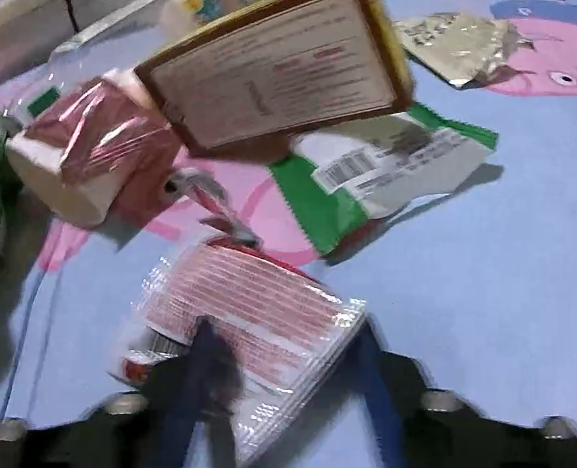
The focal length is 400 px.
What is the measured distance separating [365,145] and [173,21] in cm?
19.1

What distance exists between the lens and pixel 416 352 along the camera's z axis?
0.388ft

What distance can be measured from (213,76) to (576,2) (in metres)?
0.386

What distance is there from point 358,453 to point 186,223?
12.0 cm

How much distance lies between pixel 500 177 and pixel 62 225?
8.72 inches

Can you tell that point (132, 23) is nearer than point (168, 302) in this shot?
No

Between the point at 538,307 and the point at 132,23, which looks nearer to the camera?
the point at 538,307

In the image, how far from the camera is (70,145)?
0.528 ft

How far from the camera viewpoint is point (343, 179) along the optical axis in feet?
0.494

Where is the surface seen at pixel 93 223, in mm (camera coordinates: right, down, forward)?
(-97, -5, 184)

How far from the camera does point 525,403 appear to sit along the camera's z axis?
98mm

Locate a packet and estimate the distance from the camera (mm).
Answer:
(258, 332), 111 mm

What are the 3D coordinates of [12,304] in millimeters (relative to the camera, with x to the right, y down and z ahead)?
(-140, 36, 167)

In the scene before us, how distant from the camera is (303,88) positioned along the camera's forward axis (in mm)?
153

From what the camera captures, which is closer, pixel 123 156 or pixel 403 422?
pixel 403 422

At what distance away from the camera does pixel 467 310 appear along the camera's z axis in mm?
123

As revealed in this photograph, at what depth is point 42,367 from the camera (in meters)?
0.140

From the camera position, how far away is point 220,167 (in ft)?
0.648
